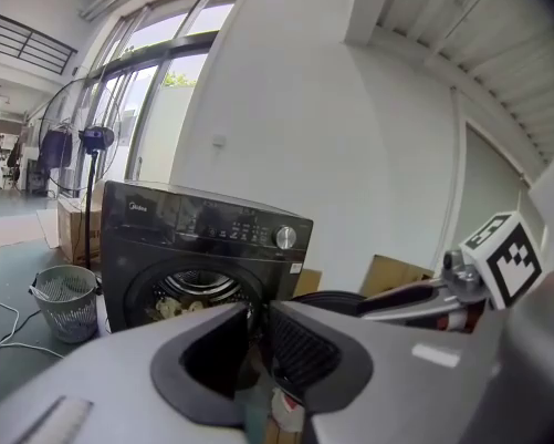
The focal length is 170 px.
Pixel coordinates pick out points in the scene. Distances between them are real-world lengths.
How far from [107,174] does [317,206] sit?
2654mm

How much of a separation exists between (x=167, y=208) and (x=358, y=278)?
1322 millimetres

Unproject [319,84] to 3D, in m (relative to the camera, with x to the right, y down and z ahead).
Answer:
(0.348, -1.025, 1.052)

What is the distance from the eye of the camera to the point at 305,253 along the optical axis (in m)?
0.520

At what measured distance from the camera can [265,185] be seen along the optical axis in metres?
1.147

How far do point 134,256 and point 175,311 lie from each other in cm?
49.1

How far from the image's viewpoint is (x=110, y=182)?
0.858 feet

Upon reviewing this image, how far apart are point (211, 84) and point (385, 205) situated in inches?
64.83

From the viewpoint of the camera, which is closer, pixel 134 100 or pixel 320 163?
pixel 320 163

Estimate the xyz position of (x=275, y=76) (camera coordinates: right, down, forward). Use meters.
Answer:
(0.029, -1.116, 1.055)

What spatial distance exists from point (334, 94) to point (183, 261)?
1424mm

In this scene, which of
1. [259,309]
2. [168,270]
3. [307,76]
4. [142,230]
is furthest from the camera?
[307,76]

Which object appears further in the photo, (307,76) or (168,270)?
(307,76)

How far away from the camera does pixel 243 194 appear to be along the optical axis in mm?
1158

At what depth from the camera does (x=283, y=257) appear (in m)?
0.481

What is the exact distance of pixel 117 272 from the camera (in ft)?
0.986

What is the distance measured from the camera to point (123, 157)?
59.43 inches

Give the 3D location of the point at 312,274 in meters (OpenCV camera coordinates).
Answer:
(0.256, 0.367, 1.161)

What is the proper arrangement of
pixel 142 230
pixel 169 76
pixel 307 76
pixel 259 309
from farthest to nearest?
pixel 169 76 > pixel 307 76 > pixel 259 309 > pixel 142 230

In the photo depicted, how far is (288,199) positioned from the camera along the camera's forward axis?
3.786 feet

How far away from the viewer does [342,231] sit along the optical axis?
116.7cm

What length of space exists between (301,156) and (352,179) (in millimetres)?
388

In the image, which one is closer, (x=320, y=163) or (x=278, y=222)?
(x=278, y=222)
